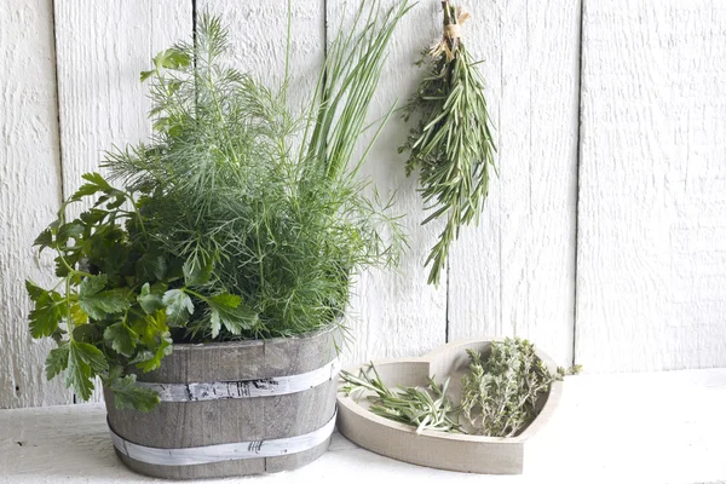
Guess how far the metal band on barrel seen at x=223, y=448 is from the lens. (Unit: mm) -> 1284 mm
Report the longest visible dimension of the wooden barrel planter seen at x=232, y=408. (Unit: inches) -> 9.2 in
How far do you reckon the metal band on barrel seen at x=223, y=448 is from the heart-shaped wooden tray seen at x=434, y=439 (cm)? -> 22.0 cm
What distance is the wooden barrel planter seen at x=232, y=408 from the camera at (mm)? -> 1271 mm
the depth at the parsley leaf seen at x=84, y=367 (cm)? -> 119.7 cm
